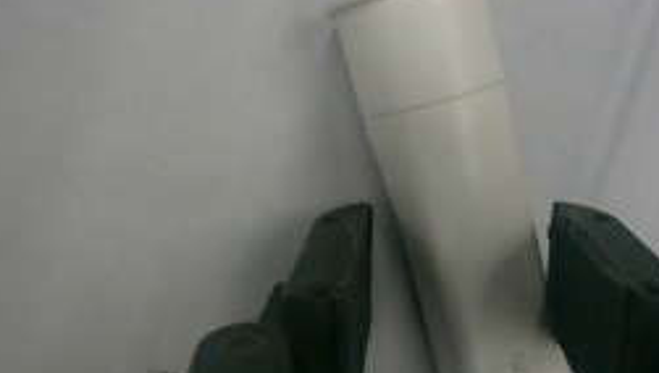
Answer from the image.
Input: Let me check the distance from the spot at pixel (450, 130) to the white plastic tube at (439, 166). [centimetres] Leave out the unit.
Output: 0.6
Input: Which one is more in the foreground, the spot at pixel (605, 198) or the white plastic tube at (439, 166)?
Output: white plastic tube at (439, 166)
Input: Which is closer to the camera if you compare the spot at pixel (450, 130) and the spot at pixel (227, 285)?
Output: spot at pixel (450, 130)
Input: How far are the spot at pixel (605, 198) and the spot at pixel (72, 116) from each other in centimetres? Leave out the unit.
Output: 10.2
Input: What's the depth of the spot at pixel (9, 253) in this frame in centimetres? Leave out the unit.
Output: 10.1
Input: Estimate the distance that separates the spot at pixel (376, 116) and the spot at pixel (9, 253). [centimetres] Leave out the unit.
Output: 6.5
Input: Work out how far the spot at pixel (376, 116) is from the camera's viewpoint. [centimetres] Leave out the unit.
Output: 9.0
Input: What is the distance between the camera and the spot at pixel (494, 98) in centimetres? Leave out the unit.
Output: 8.7
